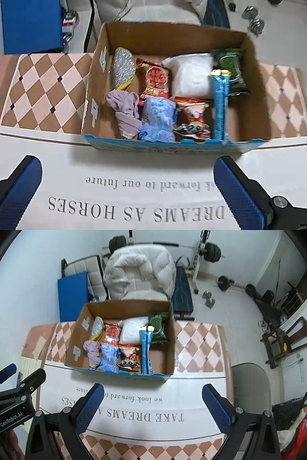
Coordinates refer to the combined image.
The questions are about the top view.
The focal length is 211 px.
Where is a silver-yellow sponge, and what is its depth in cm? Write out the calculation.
Pixel: (124, 70)
Edge pixels: (112, 68), (135, 68)
Apparent size = 135 - 112 = 23 px
Actual size ≈ 5.6 cm
Depth = focal length * actual size / apparent size = 211 * 5.6 / 23 = 51.4 cm
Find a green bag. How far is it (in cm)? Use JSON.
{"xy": [231, 70], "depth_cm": 43.0}
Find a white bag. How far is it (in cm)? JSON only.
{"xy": [190, 75], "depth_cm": 44.7}
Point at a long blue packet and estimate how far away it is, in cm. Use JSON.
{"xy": [221, 106], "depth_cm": 41.0}
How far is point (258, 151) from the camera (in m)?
0.427
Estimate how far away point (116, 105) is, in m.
0.431
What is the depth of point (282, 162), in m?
0.405
